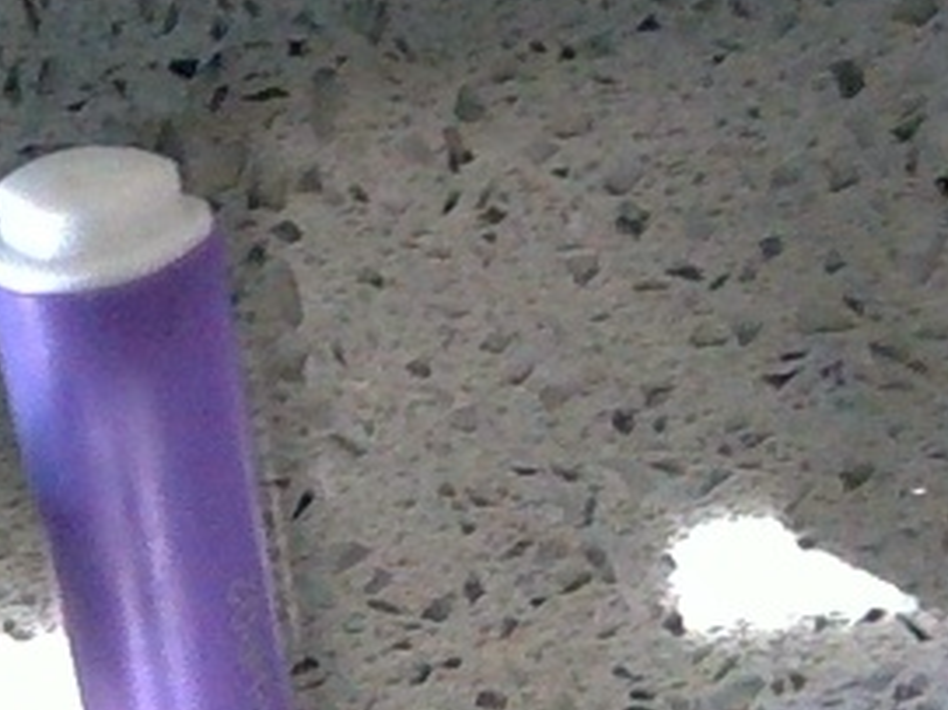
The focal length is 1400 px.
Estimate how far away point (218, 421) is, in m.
0.09
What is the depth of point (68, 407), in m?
0.09
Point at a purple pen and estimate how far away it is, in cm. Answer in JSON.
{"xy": [103, 260], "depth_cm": 8.6}
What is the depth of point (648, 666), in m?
0.11
